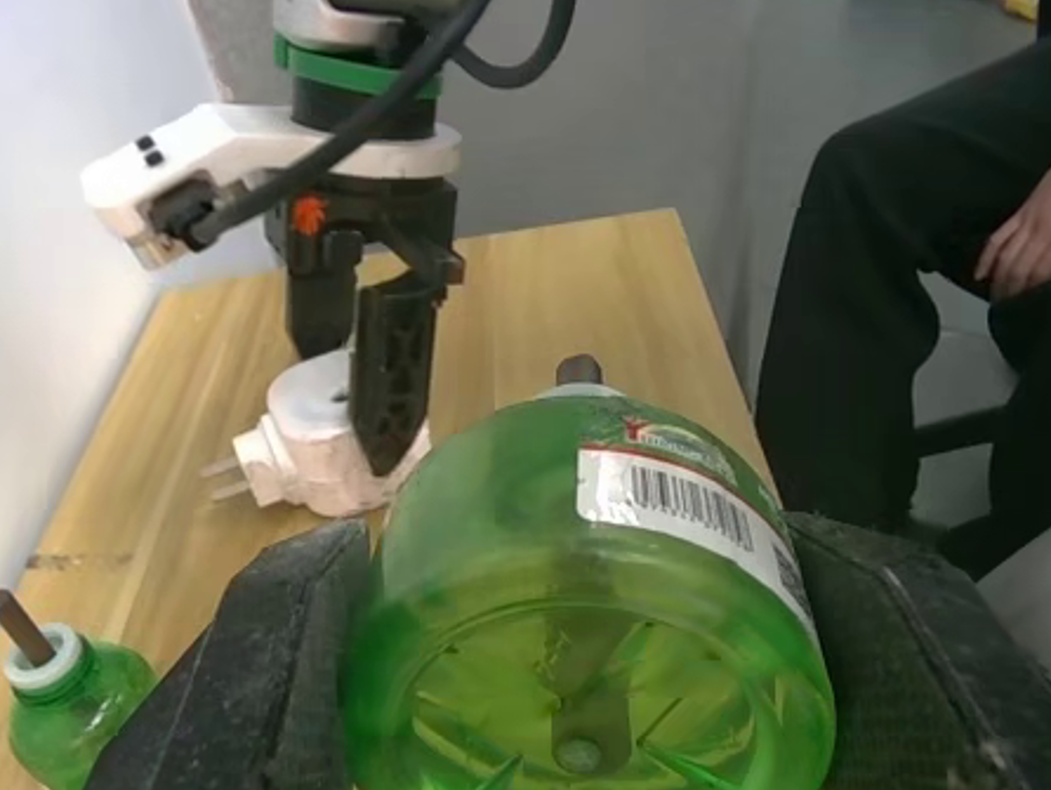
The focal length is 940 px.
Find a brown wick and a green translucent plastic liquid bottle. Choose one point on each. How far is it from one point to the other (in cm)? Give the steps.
Brown wick: pixel (10, 614), depth ≈ 24.5 cm
Green translucent plastic liquid bottle: pixel (74, 701), depth ≈ 26.2 cm
Difference in the image plane ≈ 2.9 cm
Depth difference = 26.2 - 24.5 = 1.7 cm
Total distance = √(difference in the image plane² + depth difference²) = √(2.9² + 1.7²) = 3.4 cm
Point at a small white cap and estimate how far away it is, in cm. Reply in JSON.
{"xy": [27, 677], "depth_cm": 25.5}
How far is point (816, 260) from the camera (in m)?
0.876
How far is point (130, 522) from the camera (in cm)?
37.4
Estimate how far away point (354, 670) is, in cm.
8.3
